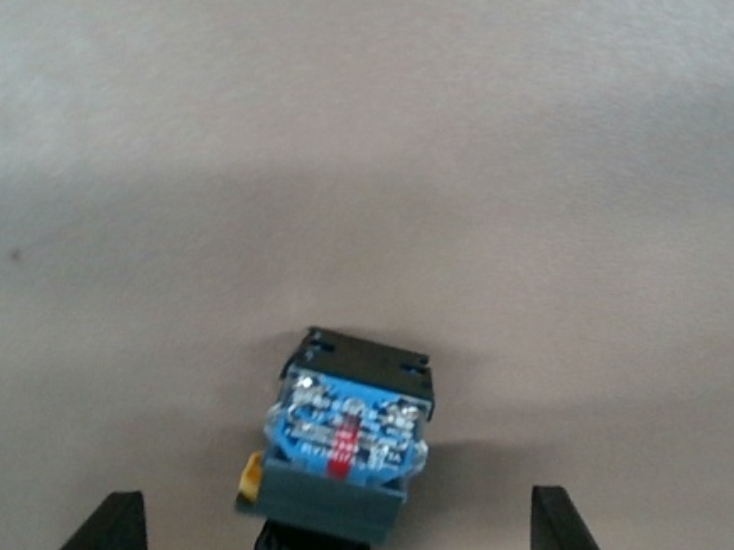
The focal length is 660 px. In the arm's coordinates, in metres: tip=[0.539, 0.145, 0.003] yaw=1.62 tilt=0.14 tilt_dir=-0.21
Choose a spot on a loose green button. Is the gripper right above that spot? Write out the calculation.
Loose green button: pixel (334, 495)
Spot straight below the gripper: (342, 504)
Offset right in the picture ~ 0.000 m
Offset up in the picture ~ 0.011 m
Picture right, in the arm's axes = (cos(yaw), sin(yaw)) = (cos(1.62), sin(1.62)) = (-0.049, 0.999)
Picture up, in the arm's axes = (-sin(yaw), cos(yaw)) = (-0.999, -0.049)
Move = offset right * picture right + offset up * picture up = 0.000 * (-0.049, 0.999) + 0.011 * (-0.999, -0.049) = (-0.011, -0.001) m
Goal = tip + move = (0.539, 0.145) + (-0.011, -0.001) = (0.528, 0.144) m
Distance to move = sqrt((-0.011)**2 + (-0.001)**2) = 0.011 m
Lined up (within 0.02 m)? 0.011 < 0.02, so yes
